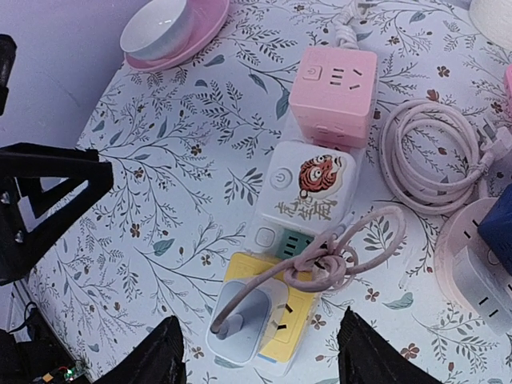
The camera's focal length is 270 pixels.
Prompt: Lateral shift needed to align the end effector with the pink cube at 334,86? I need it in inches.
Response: 2.1 inches right

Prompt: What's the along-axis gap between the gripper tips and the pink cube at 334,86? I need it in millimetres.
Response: 132 millimetres

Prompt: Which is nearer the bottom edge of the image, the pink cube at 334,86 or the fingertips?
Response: the fingertips

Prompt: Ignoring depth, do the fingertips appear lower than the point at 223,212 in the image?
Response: yes

